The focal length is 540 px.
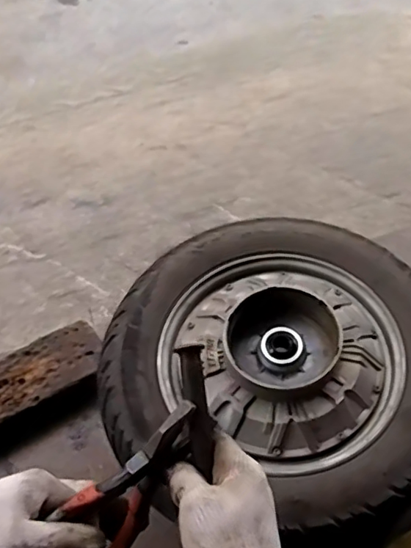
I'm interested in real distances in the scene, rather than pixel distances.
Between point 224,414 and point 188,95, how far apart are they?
3.651ft

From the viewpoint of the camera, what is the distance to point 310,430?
52.9 centimetres

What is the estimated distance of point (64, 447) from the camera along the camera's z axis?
80.9 centimetres

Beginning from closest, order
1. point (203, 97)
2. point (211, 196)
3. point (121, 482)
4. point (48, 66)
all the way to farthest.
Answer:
point (121, 482), point (211, 196), point (203, 97), point (48, 66)

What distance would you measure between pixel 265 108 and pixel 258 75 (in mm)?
202

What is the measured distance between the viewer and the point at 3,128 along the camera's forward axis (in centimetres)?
156.2

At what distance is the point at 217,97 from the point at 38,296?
732mm

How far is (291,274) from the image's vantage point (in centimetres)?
66.0

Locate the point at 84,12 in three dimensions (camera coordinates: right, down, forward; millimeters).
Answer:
(-412, -895, 2061)

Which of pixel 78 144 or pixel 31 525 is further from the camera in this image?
pixel 78 144

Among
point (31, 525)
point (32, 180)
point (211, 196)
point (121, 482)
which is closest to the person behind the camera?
point (31, 525)

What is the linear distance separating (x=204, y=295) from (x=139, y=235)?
466 mm

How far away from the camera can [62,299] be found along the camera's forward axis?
0.98 meters

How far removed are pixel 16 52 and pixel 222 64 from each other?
722mm

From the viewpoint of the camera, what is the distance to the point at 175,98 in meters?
1.47

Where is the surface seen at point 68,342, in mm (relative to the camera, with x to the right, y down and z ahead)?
(-207, 108, 838)

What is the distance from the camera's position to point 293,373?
1.869 feet

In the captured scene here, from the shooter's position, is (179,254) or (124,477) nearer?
(124,477)

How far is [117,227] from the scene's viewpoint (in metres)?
1.11

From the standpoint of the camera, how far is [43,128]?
1510mm

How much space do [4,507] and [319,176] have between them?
953 mm

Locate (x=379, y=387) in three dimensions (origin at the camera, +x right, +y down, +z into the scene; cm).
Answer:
(19.0, 12.4, 56.6)

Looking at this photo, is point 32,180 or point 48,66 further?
point 48,66
